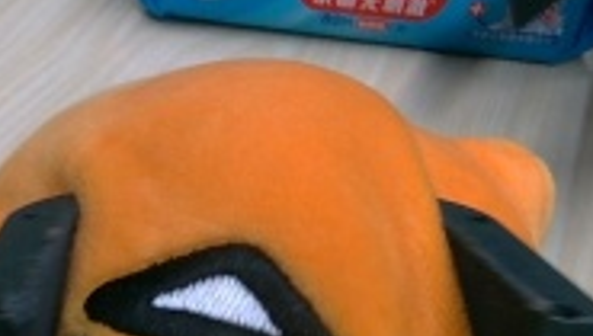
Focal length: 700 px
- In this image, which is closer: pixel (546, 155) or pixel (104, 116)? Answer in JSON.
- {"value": "pixel (104, 116)"}
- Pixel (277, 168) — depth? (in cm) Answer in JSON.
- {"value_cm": 9.1}
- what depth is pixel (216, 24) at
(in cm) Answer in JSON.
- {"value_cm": 30.9}
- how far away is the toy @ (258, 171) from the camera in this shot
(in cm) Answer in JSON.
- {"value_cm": 9.1}
